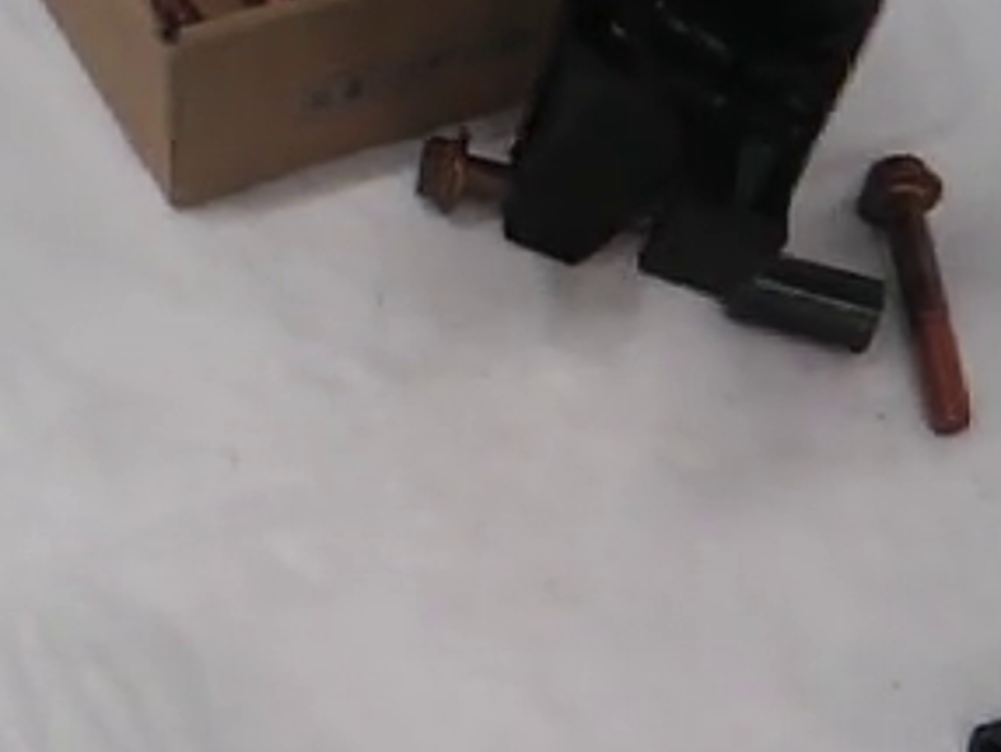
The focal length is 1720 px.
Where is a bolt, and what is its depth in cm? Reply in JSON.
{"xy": [897, 201], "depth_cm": 41.3}
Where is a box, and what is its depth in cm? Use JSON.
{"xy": [260, 96], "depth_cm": 37.6}
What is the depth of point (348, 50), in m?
0.379
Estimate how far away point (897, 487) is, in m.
0.385
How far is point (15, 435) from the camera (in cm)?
35.9
